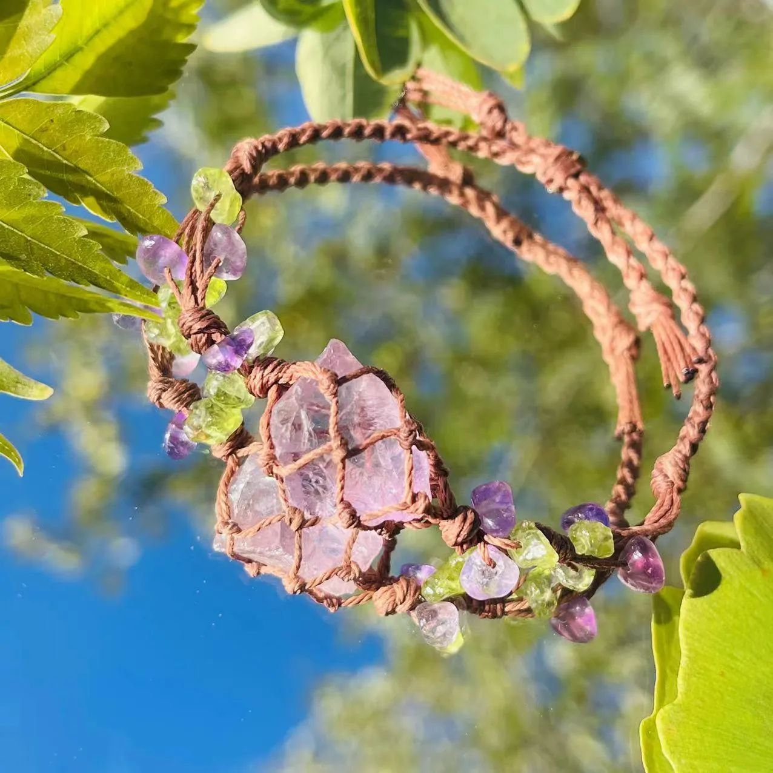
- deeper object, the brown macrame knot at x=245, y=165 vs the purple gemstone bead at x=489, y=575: brown macrame knot
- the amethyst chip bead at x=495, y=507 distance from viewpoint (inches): 5.2
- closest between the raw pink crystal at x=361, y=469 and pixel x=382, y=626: raw pink crystal at x=361, y=469
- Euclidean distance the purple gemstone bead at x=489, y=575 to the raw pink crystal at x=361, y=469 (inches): 0.7
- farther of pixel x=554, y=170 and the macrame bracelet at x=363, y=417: pixel x=554, y=170
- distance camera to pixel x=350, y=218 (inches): 8.3
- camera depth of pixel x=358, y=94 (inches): 7.6
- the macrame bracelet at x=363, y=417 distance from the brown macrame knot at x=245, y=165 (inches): 1.8
